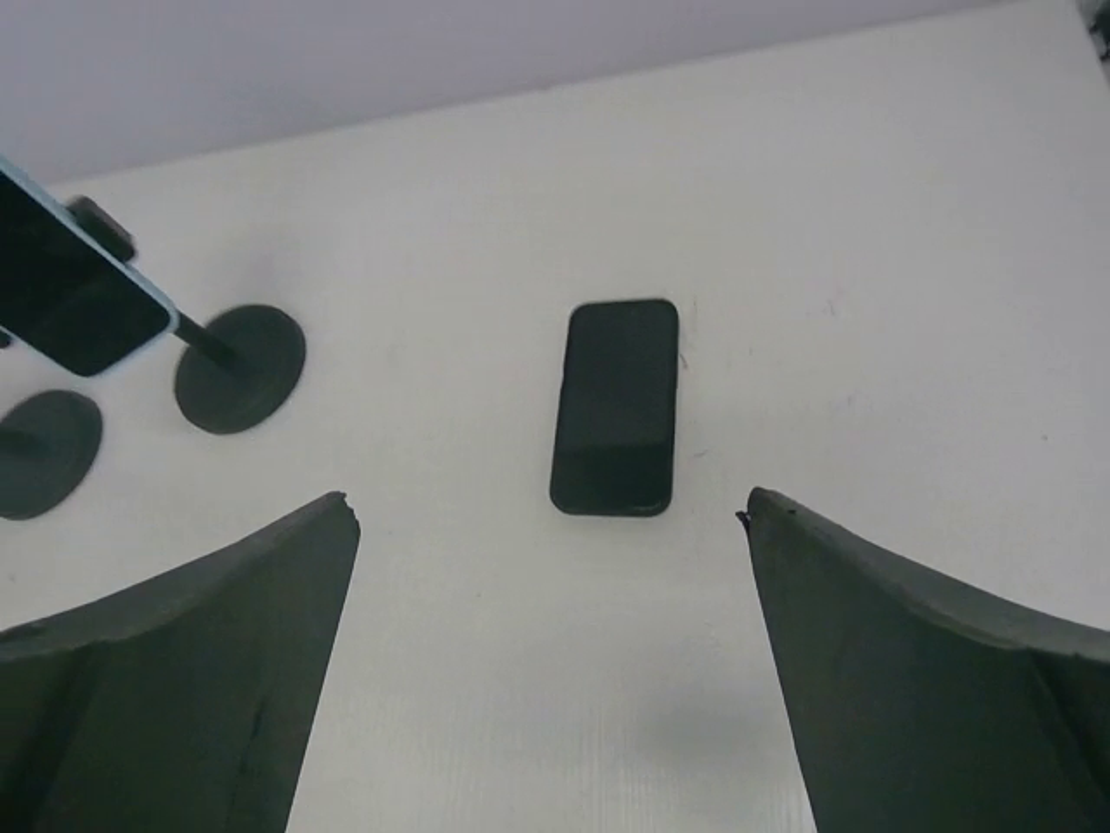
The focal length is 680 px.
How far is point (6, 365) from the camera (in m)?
0.621
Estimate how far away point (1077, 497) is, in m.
0.355
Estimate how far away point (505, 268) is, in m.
0.518
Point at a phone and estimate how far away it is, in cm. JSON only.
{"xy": [614, 432], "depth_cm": 43.0}
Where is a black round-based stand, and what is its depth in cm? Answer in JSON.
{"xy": [52, 432], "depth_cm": 54.7}
